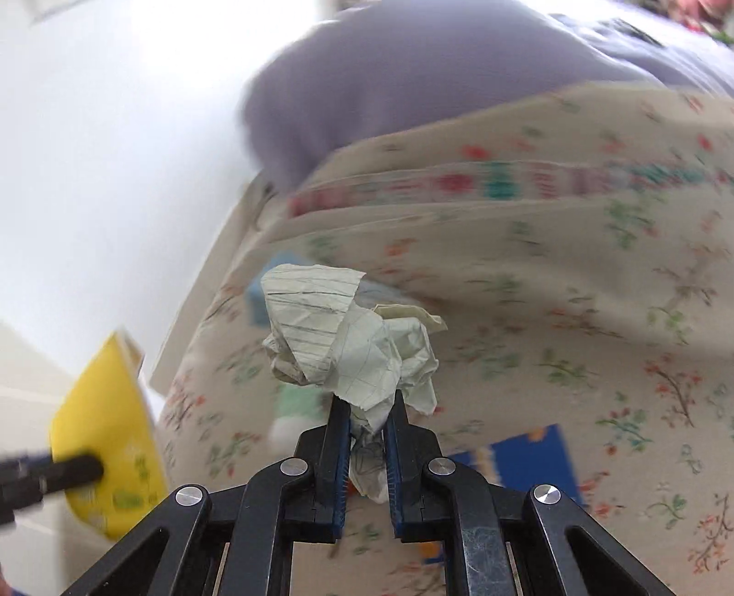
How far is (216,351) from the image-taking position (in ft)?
0.924

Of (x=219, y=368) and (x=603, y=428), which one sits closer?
(x=603, y=428)

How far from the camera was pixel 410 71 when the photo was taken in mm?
140

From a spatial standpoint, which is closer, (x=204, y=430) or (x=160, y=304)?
(x=204, y=430)

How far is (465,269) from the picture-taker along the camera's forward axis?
176 mm

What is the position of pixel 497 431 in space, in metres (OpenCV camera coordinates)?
(0.085, 0.079, 0.167)

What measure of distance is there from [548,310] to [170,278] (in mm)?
744

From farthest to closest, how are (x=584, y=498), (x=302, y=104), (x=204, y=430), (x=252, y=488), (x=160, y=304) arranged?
(x=160, y=304) > (x=204, y=430) > (x=302, y=104) > (x=584, y=498) > (x=252, y=488)

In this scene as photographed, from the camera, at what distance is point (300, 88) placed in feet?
0.595

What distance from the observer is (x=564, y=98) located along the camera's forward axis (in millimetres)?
105

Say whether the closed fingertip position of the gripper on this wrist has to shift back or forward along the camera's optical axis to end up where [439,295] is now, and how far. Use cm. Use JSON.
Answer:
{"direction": "forward", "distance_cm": 6.7}

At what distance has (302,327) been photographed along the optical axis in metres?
0.090

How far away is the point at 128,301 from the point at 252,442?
0.527 m

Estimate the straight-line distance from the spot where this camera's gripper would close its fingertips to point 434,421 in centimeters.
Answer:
8.2

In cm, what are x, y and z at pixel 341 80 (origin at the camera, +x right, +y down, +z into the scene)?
(-1.5, -15.0, 16.3)

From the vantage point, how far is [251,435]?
0.217 meters

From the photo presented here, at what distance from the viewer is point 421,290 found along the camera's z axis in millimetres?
200

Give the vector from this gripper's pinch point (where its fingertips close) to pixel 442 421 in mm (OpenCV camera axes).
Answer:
(50, 39, 54)

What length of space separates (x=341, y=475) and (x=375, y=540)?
5.13 inches

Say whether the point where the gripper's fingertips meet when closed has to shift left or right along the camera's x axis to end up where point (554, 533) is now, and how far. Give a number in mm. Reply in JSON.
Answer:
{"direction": "right", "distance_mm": 38}

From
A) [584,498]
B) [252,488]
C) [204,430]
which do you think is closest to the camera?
[252,488]

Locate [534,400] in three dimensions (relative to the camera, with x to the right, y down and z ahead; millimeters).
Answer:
(111, 62, 169)

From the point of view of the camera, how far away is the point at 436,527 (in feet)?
0.180

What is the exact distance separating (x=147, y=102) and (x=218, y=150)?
0.908 ft

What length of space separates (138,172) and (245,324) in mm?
565

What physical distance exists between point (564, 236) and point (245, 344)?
27.1cm
